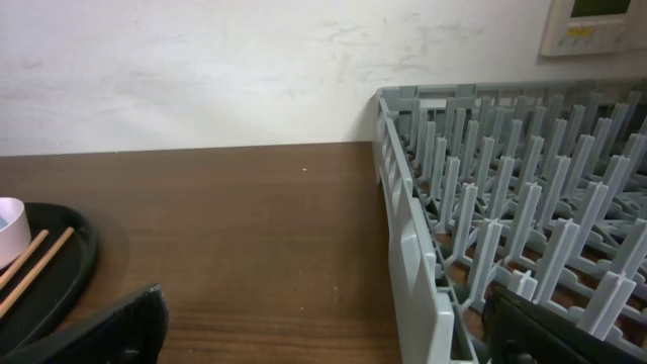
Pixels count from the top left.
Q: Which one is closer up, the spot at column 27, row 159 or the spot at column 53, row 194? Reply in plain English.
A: Comparing the spot at column 27, row 159 and the spot at column 53, row 194, the smaller distance from the camera belongs to the spot at column 53, row 194.
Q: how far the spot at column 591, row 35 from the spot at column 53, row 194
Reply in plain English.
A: A string stretched from the spot at column 591, row 35 to the spot at column 53, row 194 would measure 88.0 cm.
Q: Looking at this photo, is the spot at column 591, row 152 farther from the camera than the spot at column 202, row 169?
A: no
